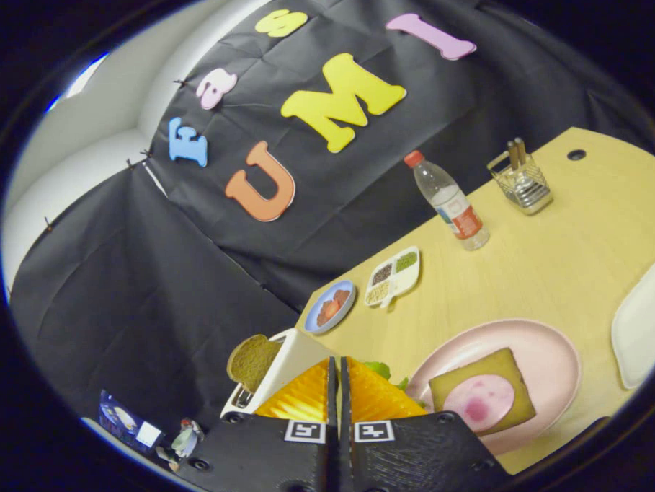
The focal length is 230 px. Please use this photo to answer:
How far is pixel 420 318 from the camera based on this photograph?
1.247ft

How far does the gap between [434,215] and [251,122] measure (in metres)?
0.809

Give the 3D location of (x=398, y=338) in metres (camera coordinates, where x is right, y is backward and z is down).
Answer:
(0.127, -0.381, 0.195)

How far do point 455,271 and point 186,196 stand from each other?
1160mm

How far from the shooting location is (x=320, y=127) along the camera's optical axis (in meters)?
0.710

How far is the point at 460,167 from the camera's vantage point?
0.624 metres

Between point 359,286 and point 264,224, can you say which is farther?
point 264,224

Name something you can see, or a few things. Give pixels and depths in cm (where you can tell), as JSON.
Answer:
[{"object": "pink plate", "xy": [550, 360]}, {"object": "leafy greens", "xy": [385, 372]}, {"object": "bread", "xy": [506, 368], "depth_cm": 15.3}]

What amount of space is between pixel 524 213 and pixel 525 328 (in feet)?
0.922

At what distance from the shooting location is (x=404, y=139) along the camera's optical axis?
0.647m

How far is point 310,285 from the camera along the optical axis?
1.064 metres

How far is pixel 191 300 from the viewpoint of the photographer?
86.0 centimetres

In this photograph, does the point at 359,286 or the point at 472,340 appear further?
the point at 359,286

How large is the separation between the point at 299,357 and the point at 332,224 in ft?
2.221

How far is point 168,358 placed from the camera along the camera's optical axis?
0.682m

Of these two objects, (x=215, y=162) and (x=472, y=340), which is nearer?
(x=472, y=340)

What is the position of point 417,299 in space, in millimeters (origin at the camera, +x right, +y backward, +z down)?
(179, -429, 123)

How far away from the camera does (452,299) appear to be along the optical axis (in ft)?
1.151
